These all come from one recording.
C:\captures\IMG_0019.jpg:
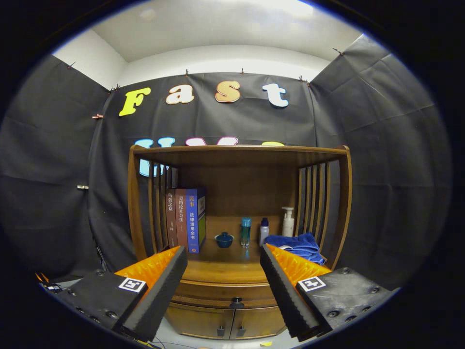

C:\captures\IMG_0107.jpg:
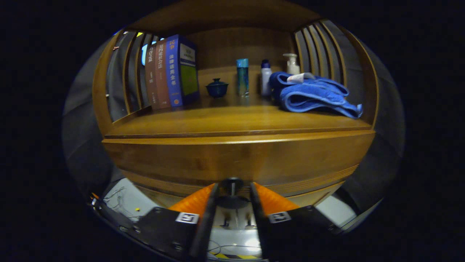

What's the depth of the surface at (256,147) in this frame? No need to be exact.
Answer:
About 11 cm.
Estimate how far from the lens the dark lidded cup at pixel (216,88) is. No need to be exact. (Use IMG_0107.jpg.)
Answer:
About 31 cm.
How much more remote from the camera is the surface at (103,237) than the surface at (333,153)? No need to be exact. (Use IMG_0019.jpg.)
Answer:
About 54 cm.
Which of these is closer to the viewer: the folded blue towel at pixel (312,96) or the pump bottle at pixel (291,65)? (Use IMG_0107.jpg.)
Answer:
The folded blue towel.
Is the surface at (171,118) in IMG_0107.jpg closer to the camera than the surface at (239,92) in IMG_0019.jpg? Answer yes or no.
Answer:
Yes.
